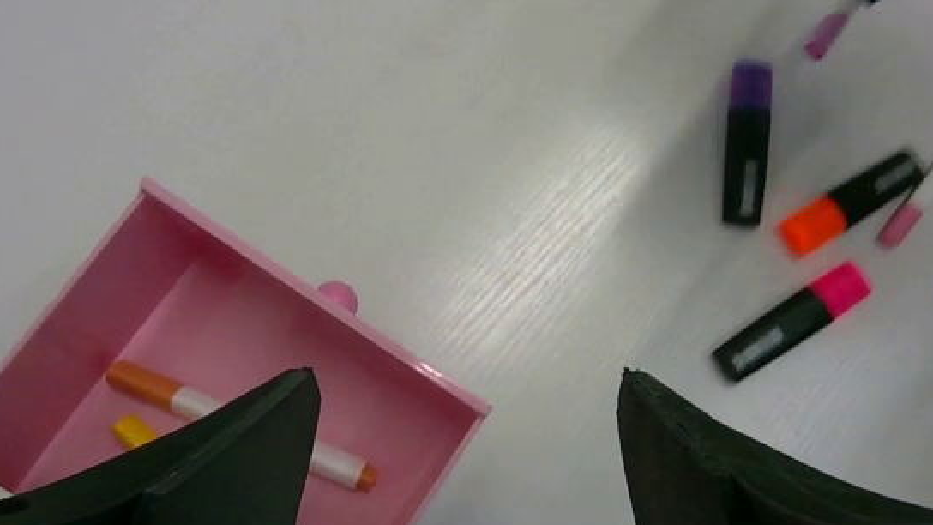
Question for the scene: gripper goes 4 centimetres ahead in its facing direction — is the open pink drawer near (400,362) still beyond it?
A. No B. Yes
B. Yes
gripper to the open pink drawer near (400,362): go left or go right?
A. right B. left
B. left
